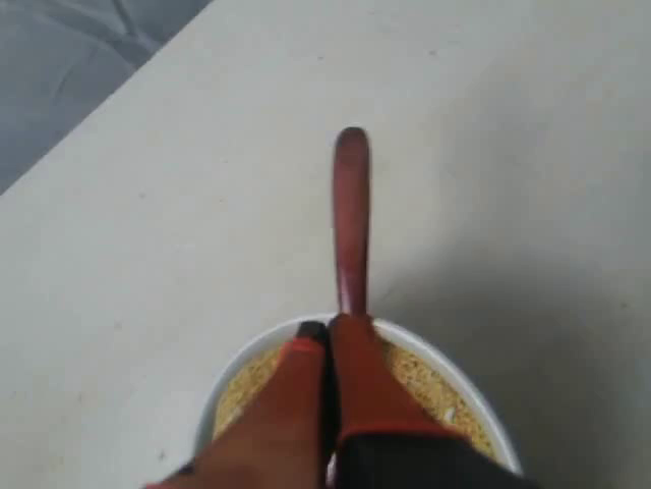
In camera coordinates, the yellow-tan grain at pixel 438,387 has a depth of 0.172 meters.
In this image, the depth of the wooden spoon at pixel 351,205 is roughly 0.185 meters.
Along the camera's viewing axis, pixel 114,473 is 0.283 meters out.
